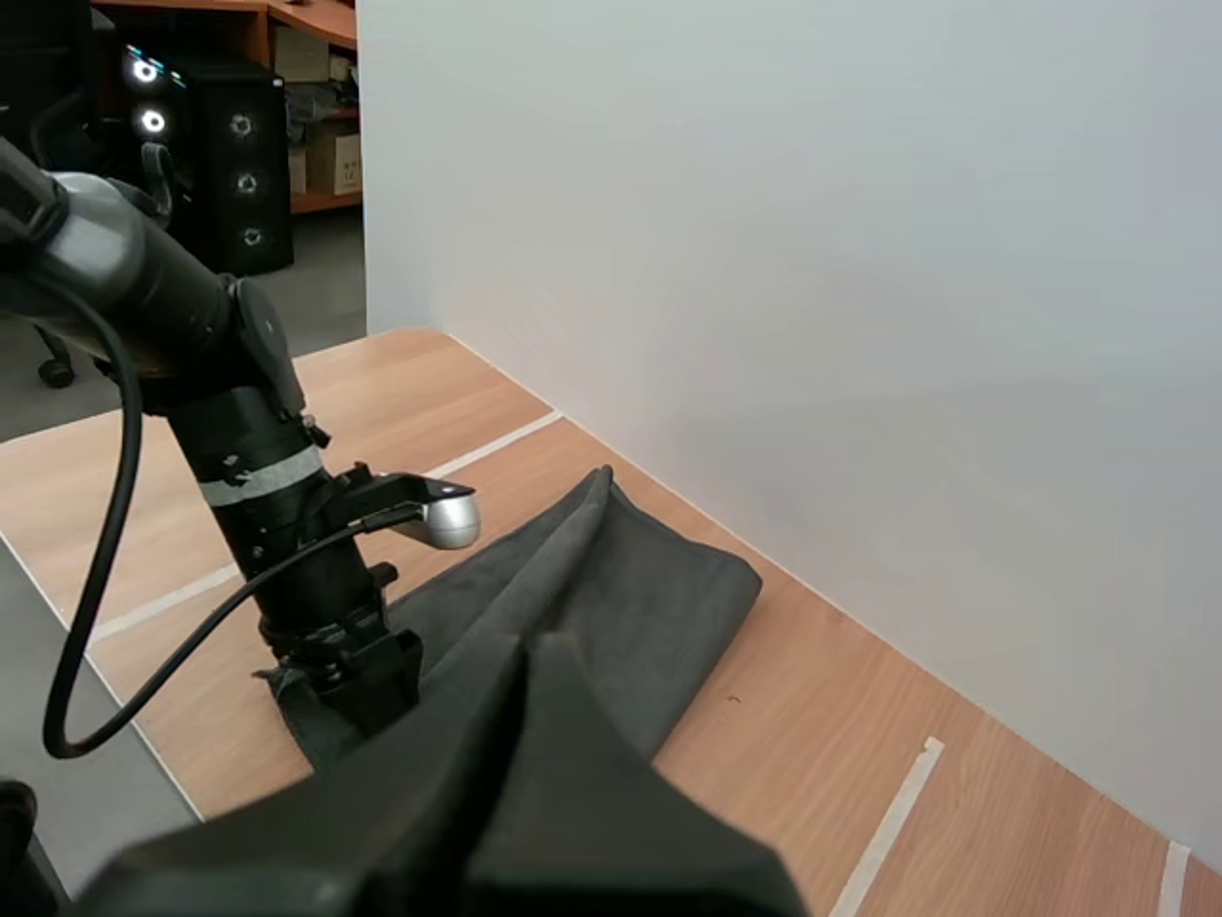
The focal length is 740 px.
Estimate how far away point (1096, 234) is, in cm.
41.0
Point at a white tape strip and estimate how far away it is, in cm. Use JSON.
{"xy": [871, 860], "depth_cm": 46.1}
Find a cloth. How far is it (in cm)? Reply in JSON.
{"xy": [652, 602], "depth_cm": 57.9}
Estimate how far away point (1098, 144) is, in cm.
39.3
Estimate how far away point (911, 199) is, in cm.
46.6
